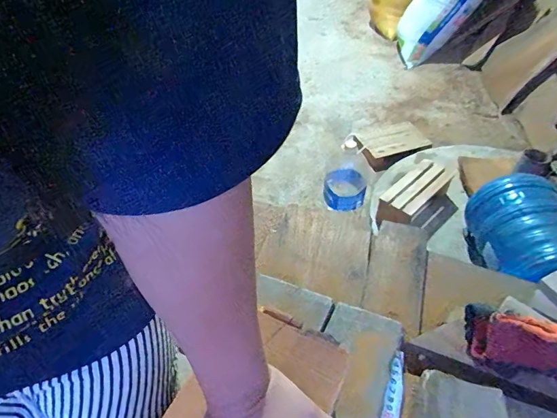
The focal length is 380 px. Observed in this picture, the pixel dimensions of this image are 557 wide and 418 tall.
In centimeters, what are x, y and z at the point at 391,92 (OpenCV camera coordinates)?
(66.4, -68.7, 229.6)

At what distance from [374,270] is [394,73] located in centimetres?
232.1

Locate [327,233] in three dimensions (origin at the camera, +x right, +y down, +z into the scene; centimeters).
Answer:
(7.9, 4.1, 63.3)

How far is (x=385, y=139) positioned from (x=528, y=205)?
0.938m

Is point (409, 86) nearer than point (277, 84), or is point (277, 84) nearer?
point (277, 84)

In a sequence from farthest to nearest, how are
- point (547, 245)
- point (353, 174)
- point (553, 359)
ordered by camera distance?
point (353, 174) > point (547, 245) > point (553, 359)

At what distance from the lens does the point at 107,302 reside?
0.393m

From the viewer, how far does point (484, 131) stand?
2057mm

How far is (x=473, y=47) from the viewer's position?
2.302 m

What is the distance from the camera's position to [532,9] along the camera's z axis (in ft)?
5.704

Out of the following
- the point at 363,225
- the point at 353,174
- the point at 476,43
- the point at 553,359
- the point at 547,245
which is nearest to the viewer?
the point at 553,359

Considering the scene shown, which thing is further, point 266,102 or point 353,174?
point 353,174

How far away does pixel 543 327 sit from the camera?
0.415 metres

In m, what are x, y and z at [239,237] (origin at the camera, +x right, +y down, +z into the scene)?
(-0.023, 0.017, 0.220)

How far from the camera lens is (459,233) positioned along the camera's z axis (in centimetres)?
143.3

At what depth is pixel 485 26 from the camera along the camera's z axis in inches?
83.67

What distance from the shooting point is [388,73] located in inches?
102.42

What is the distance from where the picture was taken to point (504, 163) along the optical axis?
1671mm

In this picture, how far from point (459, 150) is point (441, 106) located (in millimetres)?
566

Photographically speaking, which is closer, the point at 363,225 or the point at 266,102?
the point at 266,102

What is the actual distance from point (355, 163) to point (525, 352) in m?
1.099

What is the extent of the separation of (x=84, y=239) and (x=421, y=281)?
47.5 centimetres

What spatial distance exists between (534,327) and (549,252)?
0.771 meters
